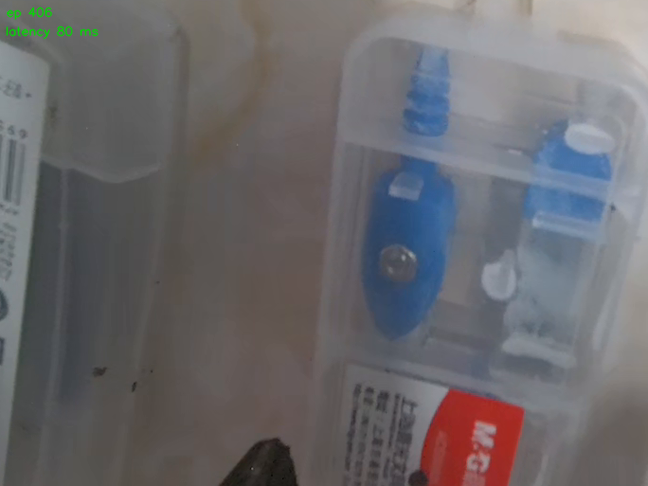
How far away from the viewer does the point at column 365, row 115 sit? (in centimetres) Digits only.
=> 10.0
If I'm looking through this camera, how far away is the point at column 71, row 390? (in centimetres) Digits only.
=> 11.7
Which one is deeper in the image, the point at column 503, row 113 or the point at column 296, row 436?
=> point at column 296, row 436
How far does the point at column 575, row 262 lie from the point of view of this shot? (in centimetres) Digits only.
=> 9.0
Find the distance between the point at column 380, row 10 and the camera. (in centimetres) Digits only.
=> 9.2
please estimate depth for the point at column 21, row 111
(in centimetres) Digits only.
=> 9.6
